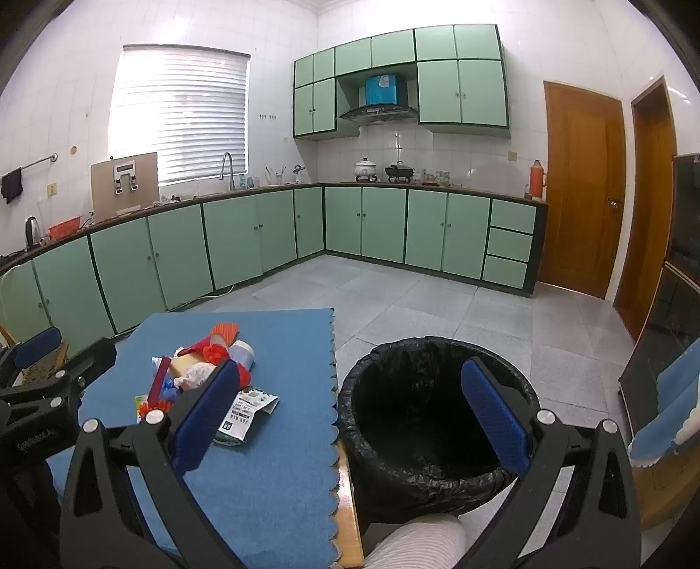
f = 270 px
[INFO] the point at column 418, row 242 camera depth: 2.2 meters
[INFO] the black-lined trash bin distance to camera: 0.5 meters
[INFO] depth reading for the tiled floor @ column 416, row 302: 1.8 meters
